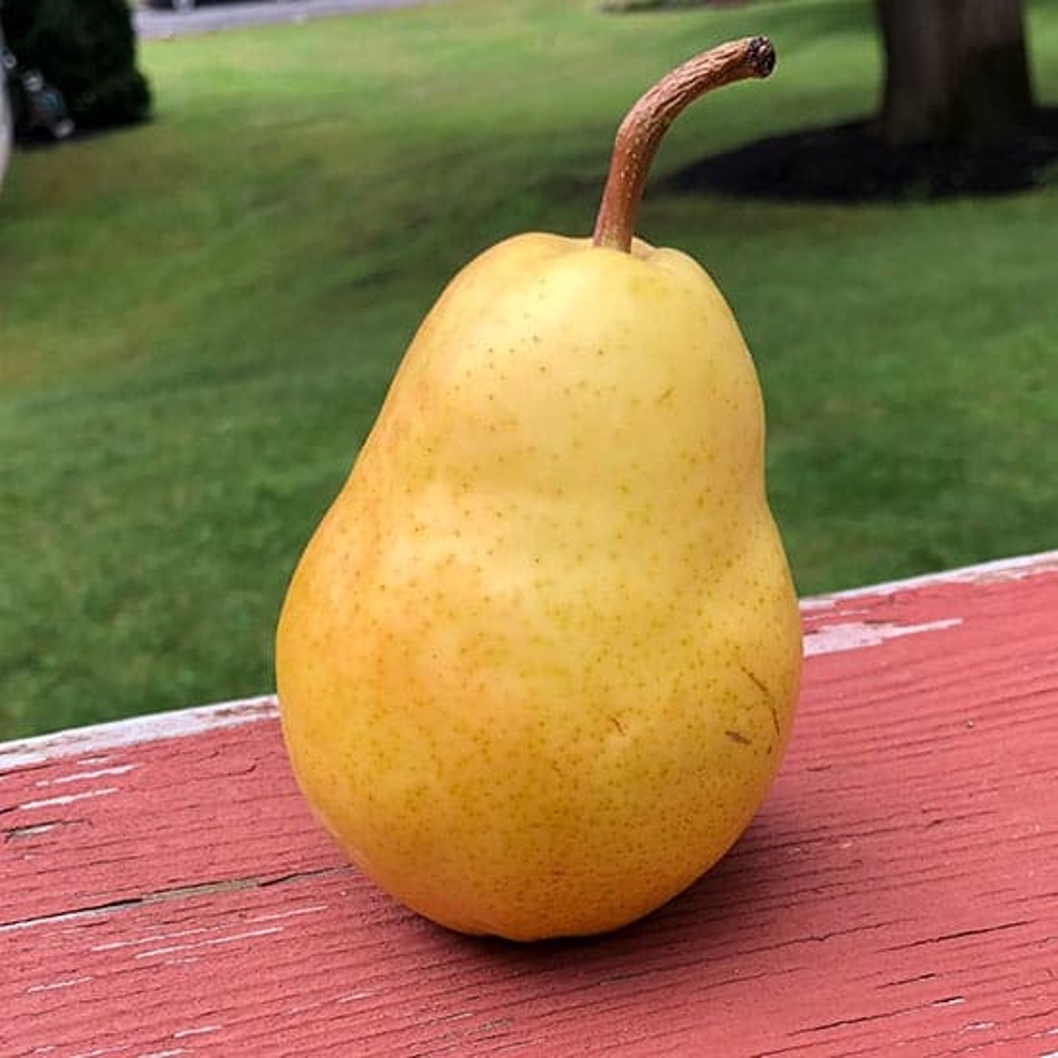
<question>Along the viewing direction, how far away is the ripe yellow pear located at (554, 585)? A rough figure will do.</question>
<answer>11 inches</answer>
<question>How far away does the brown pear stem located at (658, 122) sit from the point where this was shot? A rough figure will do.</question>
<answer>12 inches</answer>
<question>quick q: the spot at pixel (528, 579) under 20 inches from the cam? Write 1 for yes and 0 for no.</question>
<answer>1</answer>
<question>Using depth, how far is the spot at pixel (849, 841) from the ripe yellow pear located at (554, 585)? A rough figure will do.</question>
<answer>3 inches</answer>
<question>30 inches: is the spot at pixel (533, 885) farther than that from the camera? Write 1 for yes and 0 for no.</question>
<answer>0</answer>
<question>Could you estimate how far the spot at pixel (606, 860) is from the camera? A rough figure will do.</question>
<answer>12 inches</answer>
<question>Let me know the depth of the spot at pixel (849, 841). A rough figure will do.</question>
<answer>13 inches</answer>
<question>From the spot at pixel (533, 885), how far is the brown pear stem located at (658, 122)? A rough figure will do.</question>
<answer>4 inches</answer>
